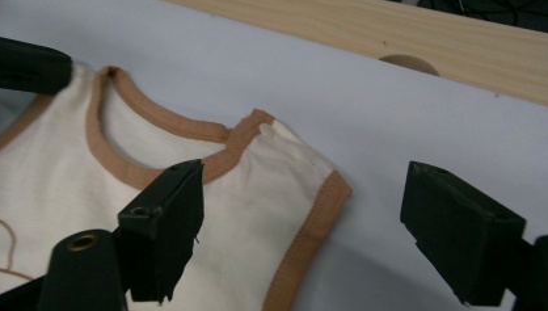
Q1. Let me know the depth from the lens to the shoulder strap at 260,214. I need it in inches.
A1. 5.4 inches, roughly.

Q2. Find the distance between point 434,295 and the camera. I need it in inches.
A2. Estimated at 4.5 inches.

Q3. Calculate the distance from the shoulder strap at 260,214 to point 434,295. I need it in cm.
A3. They're about 8.1 centimeters apart.

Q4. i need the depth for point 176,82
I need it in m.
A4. About 0.190 meters.

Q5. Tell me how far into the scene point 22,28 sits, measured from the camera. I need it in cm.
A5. Its depth is about 24.0 centimeters.

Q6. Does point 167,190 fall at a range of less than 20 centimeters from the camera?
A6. Yes.

